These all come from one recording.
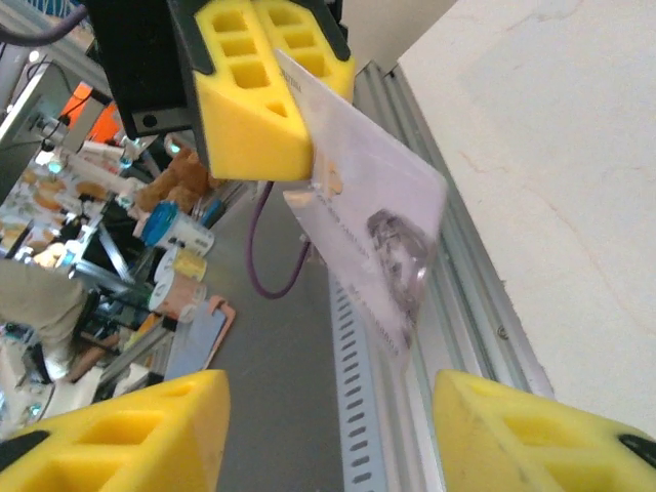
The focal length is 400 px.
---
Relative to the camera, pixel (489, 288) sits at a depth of 11 in.
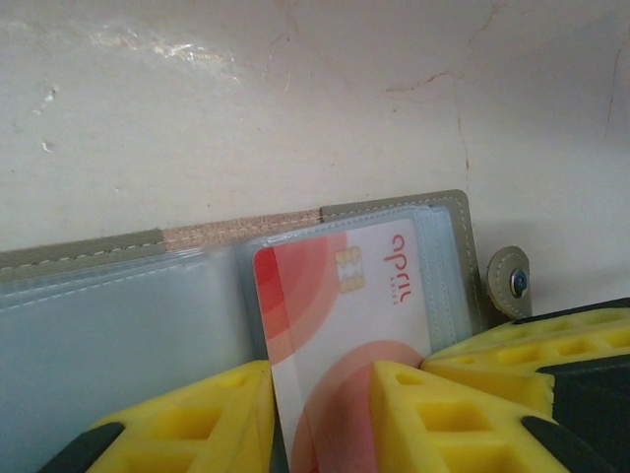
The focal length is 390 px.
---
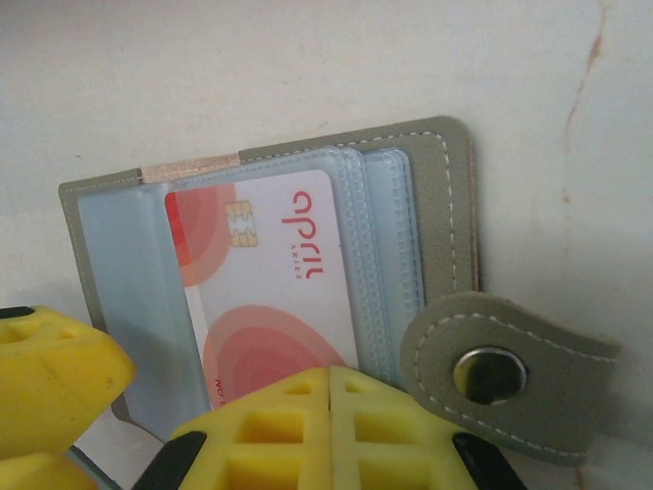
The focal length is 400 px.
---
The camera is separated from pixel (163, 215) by 5 in.
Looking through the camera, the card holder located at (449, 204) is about 3 in away.
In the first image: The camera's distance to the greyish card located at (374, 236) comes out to 4 in.
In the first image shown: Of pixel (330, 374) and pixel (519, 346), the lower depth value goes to pixel (519, 346).
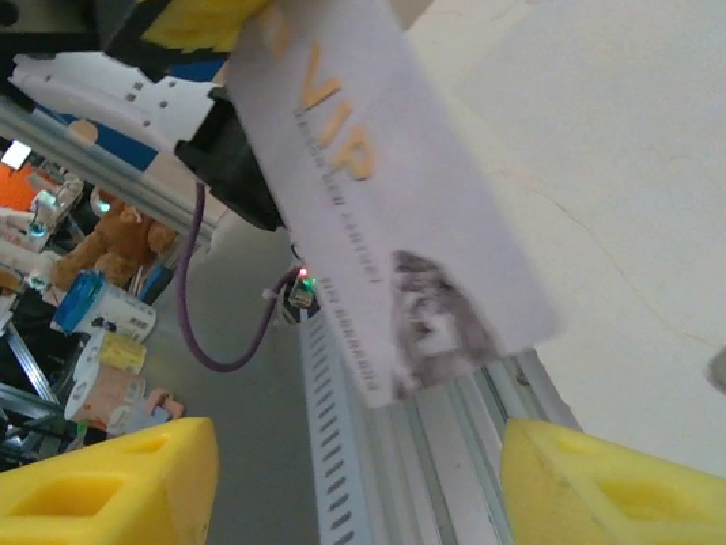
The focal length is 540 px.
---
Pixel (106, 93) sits 15 in from the camera.
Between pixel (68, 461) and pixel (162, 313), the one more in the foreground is pixel (68, 461).
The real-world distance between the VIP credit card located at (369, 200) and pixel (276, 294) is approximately 16 in.
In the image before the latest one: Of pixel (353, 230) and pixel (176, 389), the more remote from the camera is pixel (176, 389).
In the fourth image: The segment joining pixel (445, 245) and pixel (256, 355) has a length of 17 in.
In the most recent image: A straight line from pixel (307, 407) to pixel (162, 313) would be 18 in long.
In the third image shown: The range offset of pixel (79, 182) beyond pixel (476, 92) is 3 in.
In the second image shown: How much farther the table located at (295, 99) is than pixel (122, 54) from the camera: 1 in.
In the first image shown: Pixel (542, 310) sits 10 in from the camera.
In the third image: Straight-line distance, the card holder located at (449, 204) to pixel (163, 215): 3 in.
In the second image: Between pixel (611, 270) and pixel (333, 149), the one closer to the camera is pixel (333, 149).
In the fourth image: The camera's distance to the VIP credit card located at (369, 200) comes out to 4 in.
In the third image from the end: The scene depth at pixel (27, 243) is 3 in.
